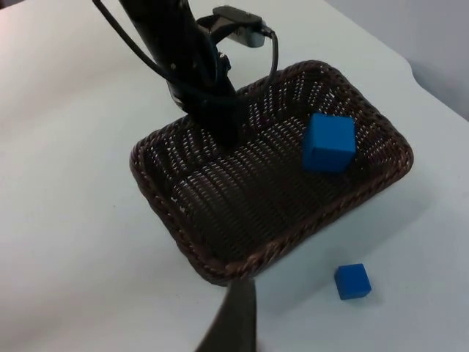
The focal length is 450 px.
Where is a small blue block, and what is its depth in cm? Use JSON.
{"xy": [352, 280], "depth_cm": 48.0}
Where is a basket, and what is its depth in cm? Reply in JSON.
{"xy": [220, 270], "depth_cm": 43.8}
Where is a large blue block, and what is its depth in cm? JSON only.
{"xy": [329, 141], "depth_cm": 52.9}
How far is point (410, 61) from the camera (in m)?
0.712
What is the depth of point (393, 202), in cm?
57.0
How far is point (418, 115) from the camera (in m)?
0.653
